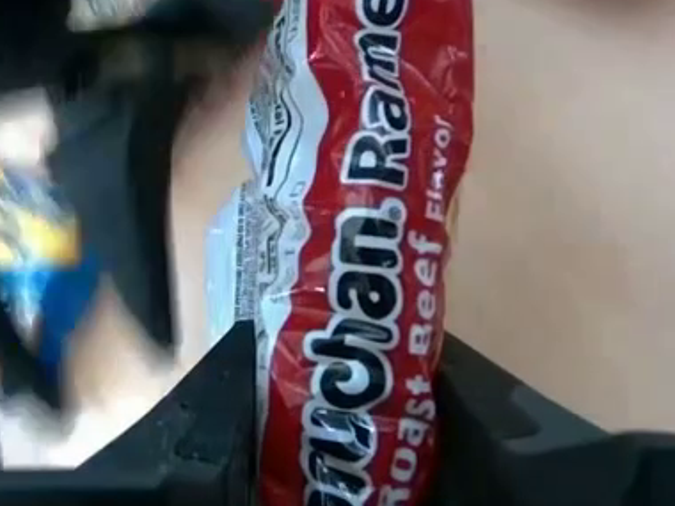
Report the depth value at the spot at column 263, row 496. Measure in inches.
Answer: 2.9 in
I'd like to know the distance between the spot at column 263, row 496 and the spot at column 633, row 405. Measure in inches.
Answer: 4.3 in
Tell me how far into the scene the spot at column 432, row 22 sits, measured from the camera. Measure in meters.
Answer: 0.078 m
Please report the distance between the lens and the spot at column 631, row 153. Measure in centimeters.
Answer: 16.2 cm
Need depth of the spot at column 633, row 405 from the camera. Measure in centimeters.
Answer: 14.8 cm
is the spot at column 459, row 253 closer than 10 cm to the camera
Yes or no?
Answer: no
